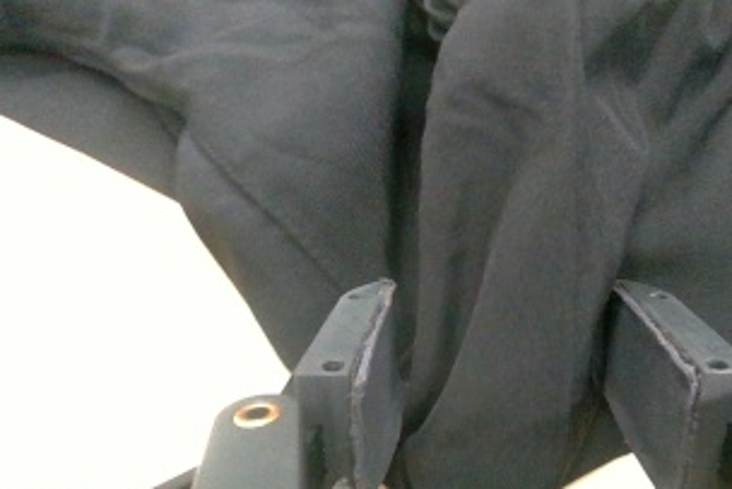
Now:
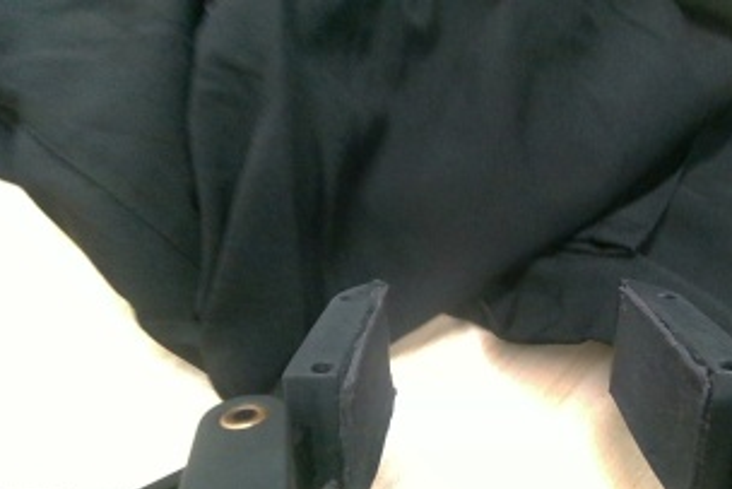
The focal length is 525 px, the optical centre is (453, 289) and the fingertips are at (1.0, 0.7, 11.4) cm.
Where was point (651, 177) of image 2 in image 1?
out of view
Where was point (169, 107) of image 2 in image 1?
[376, 133]
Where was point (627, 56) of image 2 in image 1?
out of view
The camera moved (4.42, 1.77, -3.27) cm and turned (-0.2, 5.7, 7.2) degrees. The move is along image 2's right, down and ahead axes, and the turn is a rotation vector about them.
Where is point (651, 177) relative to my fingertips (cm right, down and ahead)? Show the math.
Same point in image 1: out of view, so can't triangulate
Estimated depth ≈ 17.6 cm
Right of the camera = (x − centre x) × depth ÷ focal length = (651 − 453) × 17.6 ÷ 525 = 6.6 cm
Down from the camera = (y − centre y) × depth ÷ focal length = (177 − 289) × 17.6 ÷ 525 = -3.8 cm
Offset = (right, down, depth) − fingertips = (6.6, -3.8, 17.6) − (1.0, 0.7, 11.4) = (5.6, -4.5, 6.2) cm
Is that point where the fingertips would close? no
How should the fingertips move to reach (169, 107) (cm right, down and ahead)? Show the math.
Same point in image 1: (376, 133)
Lens distortion: small
With the camera's turn undone = (376, 133) rotated by (0.2, -5.7, -7.2) degrees = (302, 142)
Parallax in x = 302 − 169 = 133 px
Pixels from centre = 302 − 453 = -151 px
Depth = (focal length × move right − pixels from centre × move ahead) ÷ parallax = (525 × 4.42 − (-151) × (-3.27)) ÷ 133 = (2320.5 − 493.77) ÷ 133 = 1826.73 ÷ 133 = 13.7 cm
Right of the camera = (x − centre x) × depth ÷ focal length = (169 − 453) × 13.7 ÷ 525 = -7.4 cm
Down from the camera = (y − centre y) × depth ÷ focal length = (107 − 289) × 13.7 ÷ 525 = -4.7 cm
Offset = (right, down, depth) − fingertips = (-7.4, -4.7, 13.7) − (1.0, 0.7, 11.4) = (-8.4, -5.4, 2.3) cm
Is that point where the fingertips would close? no
